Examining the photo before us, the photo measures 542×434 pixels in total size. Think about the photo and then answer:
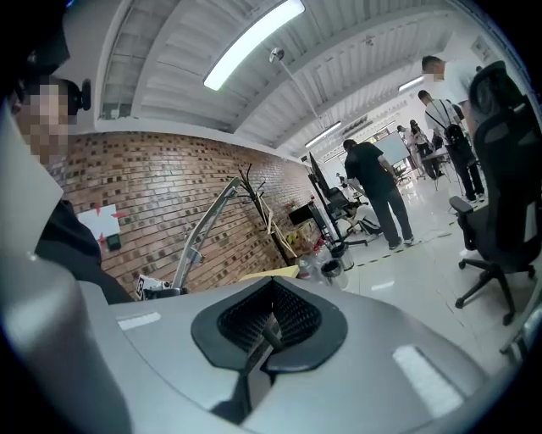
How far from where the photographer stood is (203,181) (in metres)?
1.197

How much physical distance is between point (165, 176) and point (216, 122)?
4.610 ft

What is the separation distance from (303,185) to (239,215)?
2.678 metres

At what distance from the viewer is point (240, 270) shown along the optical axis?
1.134m

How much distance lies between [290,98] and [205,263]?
2.815 meters

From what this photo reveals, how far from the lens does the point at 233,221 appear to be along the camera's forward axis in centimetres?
130.4

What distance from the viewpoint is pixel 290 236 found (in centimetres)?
158.5

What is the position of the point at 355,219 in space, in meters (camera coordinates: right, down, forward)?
(1.322, 0.059, 1.885)

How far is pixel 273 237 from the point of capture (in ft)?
4.196

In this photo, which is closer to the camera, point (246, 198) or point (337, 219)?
point (246, 198)

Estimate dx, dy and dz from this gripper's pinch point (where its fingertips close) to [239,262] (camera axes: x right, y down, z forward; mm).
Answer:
(-324, 394, 1052)

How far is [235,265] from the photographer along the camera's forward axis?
1109mm

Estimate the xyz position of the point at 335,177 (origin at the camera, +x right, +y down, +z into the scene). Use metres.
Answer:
(3.016, -1.853, 5.780)

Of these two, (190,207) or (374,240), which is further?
(374,240)

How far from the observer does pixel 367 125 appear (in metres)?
3.494

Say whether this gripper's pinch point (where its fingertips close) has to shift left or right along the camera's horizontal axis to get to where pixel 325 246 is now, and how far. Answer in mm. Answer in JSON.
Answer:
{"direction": "right", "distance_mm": 707}

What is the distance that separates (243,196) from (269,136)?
210.8 centimetres

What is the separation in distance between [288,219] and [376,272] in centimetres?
149.3

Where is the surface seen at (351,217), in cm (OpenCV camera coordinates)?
(129.7, 3.2, 197.3)

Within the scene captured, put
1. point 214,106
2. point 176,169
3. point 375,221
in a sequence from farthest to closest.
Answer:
point 375,221 → point 214,106 → point 176,169

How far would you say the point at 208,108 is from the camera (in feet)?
4.512

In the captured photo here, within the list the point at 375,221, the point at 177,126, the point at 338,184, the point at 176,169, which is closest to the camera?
the point at 176,169

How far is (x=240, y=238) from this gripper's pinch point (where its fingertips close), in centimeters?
124.1

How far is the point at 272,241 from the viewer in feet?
5.375

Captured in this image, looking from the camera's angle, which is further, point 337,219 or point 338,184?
point 338,184

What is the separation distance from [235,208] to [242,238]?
0.342 meters

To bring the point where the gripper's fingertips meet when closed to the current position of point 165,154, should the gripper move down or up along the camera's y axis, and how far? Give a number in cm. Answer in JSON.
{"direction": "up", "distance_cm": 63.8}
